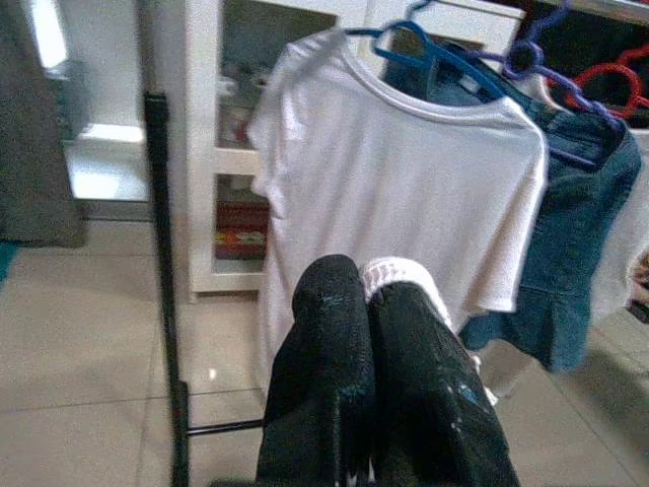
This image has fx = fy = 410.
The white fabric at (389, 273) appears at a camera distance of 3 in.
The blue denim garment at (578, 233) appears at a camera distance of 21 in.
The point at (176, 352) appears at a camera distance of 28 in.
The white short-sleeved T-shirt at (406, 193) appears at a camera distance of 21 in.
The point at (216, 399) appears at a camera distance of 40 in.
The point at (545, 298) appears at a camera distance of 23 in.
